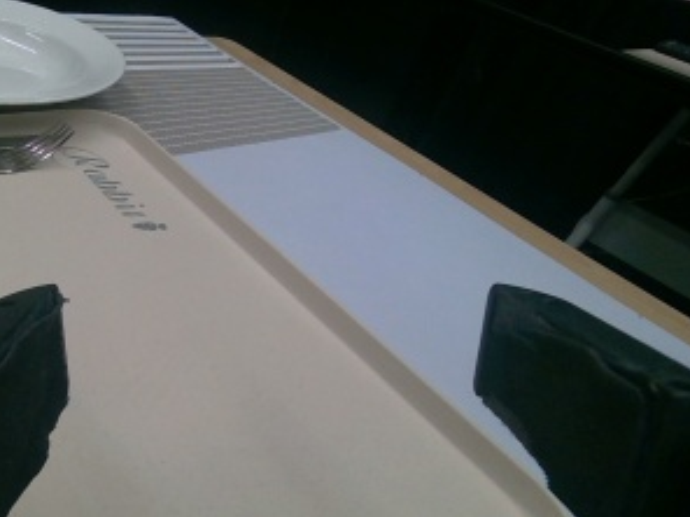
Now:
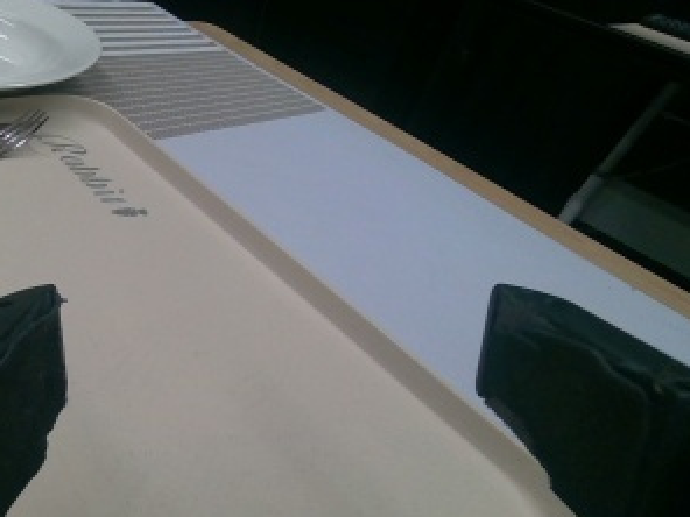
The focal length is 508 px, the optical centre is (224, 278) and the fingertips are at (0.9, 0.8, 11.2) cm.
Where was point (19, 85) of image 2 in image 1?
[48, 99]
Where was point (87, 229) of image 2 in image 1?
[107, 242]
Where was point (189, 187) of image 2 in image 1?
[207, 203]
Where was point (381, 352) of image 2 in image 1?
[384, 368]
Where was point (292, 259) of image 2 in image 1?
[303, 276]
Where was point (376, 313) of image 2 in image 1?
[381, 329]
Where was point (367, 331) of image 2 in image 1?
[372, 347]
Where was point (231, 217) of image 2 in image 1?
[246, 234]
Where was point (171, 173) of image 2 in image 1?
[188, 188]
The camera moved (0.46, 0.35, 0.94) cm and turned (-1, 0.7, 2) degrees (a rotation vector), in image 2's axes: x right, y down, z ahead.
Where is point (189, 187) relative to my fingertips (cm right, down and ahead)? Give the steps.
Match in image 1: (207, 203)
Lens distortion: small
Corrected for the turn = (207, 203) rotated by (1, -0.7, -2) degrees = (198, 195)
Parallax in x = 198 - 189 = 9 px, too small to triangulate
Depth by eye: about 30.7 cm
Right of the camera = (x - centre x) * depth / focal length = (189 - 224) * 30.7 / 508 = -2.1 cm
Down from the camera = (y - centre y) * depth / focal length = (187 - 278) * 30.7 / 508 = -5.5 cm
Offset = (right, down, depth) - fingertips = (-2.1, -5.5, 30.7) - (0.9, 0.8, 11.2) = (-3.0, -6.3, 19.5) cm
Is that point where the fingertips would close? no
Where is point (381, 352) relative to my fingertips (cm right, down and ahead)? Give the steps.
Match in image 1: (384, 368)
Lens distortion: small
Corrected for the turn = (384, 368) rotated by (1, -0.7, -2) degrees = (380, 353)
Parallax in x = 380 - 381 = -1 px, too small to triangulate
Depth by eye: about 23.6 cm
Right of the camera = (x - centre x) * depth / focal length = (381 - 224) * 23.6 / 508 = 7.3 cm
Down from the camera = (y - centre y) * depth / focal length = (352 - 278) * 23.6 / 508 = 3.4 cm
Offset = (right, down, depth) - fingertips = (7.3, 3.4, 23.6) - (0.9, 0.8, 11.2) = (6.4, 2.6, 12.4) cm
Is that point where the fingertips would close? no
